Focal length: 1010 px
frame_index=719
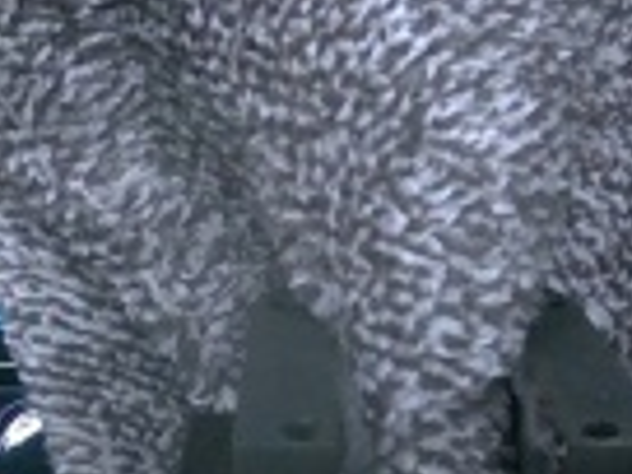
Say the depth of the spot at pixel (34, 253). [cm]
approx. 9.0 centimeters

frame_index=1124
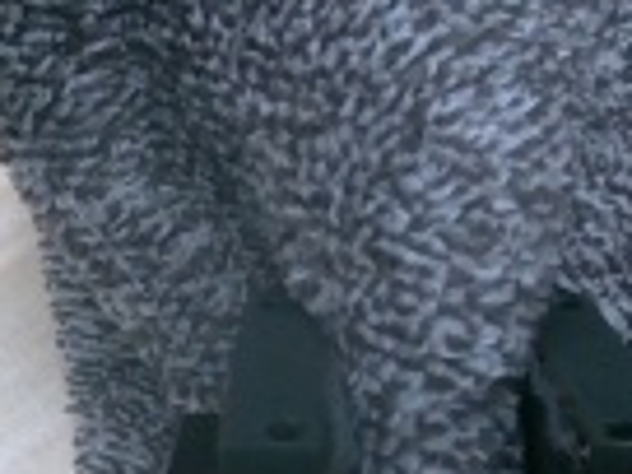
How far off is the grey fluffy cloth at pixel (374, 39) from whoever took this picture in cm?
approx. 8.8 centimeters

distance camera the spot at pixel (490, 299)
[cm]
approx. 8.3 centimeters

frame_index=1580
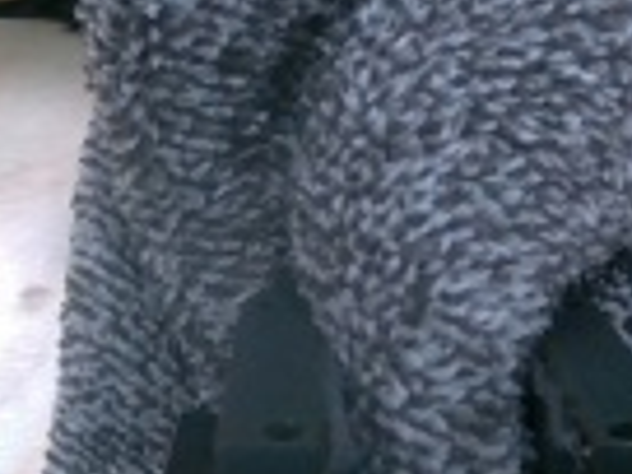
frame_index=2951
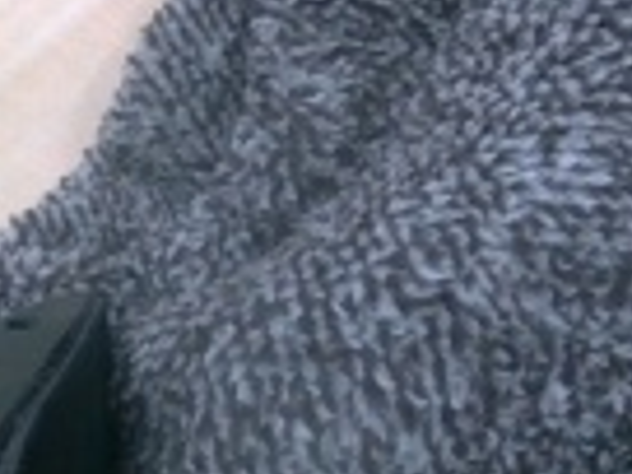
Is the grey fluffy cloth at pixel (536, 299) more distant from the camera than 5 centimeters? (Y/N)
Y

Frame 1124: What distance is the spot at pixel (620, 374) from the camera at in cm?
approx. 8.0 centimeters

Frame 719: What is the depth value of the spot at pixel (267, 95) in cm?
approx. 8.8 centimeters

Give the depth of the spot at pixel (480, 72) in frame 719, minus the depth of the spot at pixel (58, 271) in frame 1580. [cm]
-3.4 centimeters

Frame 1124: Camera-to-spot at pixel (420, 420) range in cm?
approx. 8.1 centimeters

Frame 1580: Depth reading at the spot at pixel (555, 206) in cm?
approx. 7.6 centimeters

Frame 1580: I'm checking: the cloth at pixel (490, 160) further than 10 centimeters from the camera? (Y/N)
N

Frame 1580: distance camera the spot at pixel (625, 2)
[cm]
approx. 7.7 centimeters

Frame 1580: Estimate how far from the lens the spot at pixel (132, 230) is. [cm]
approx. 9.0 centimeters

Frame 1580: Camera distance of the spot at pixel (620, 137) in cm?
approx. 7.8 centimeters

